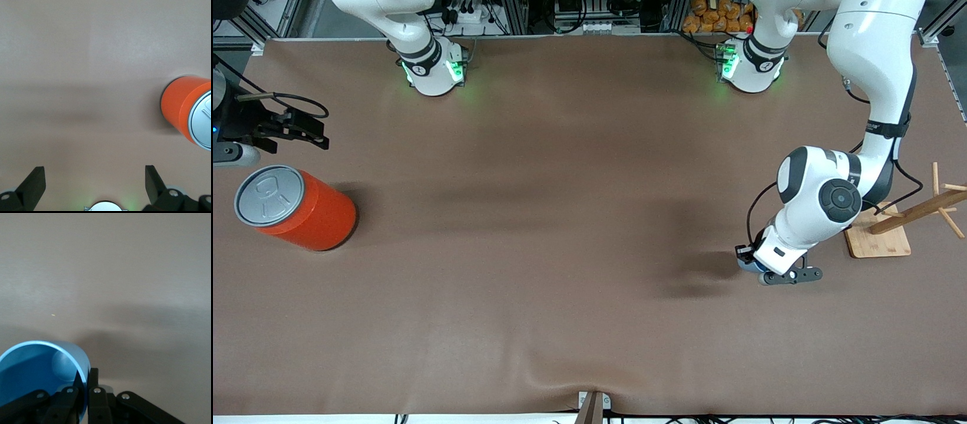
Depth reading at the small light-blue tapered plastic cup @ 38,378 (centimetres)? Number only.
17.9
Depth reading at the point at 20,319 (centimetres)? Number only.
25.9
Depth reading at the point at 116,416 (centimetres)? Number only.
10.9
Depth reading at the point at 89,243 (centimetres)? Number only.
25.7
Depth reading at the point at 139,372 (centimetres)? Number only.
28.0
